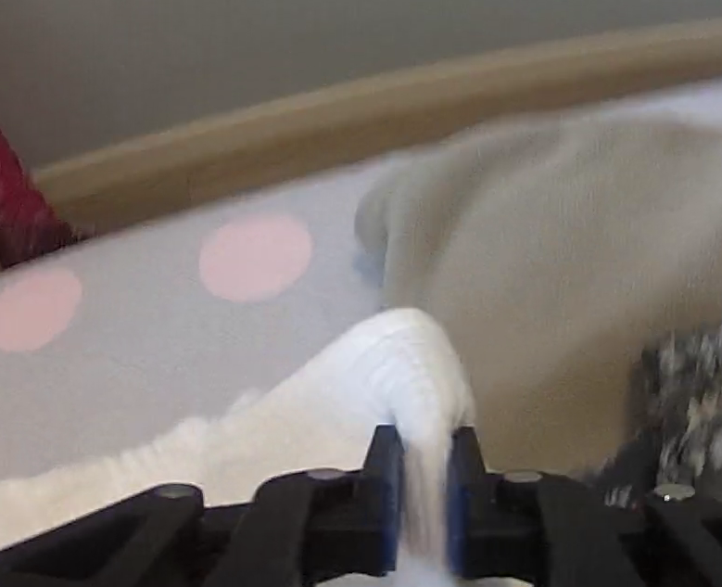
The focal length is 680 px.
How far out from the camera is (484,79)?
4.359 ft

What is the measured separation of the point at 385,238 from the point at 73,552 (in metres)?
0.268

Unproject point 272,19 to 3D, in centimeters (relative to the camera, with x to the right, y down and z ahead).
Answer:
(-16.1, -47.2, 112.4)

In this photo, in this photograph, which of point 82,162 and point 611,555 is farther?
point 82,162

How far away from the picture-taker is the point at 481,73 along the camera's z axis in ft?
4.335

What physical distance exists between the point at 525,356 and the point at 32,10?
1.062 m

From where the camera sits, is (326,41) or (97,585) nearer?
(97,585)

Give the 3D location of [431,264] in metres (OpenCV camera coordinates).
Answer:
(0.032, -0.013, 0.313)

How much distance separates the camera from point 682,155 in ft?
1.062

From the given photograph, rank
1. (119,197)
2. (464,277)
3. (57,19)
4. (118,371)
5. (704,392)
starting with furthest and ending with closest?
(119,197), (57,19), (118,371), (464,277), (704,392)

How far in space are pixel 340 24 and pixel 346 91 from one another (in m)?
0.147

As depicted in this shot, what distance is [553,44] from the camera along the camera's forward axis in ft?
4.244

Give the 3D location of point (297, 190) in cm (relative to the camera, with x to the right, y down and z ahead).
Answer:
(-4.2, -6.8, 45.7)

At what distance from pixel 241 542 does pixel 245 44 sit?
3.895 feet

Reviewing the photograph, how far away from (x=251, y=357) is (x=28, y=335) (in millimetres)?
152

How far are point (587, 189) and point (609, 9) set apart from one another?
115.0 cm

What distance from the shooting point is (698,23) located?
1313 mm

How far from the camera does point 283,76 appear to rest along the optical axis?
3.998ft

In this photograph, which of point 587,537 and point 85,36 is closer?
point 587,537

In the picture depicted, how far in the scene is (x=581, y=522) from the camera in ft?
0.265

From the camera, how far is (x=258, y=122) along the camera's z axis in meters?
1.287

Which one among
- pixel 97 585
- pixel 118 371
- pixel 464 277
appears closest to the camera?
pixel 97 585

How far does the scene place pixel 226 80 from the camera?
1194 mm
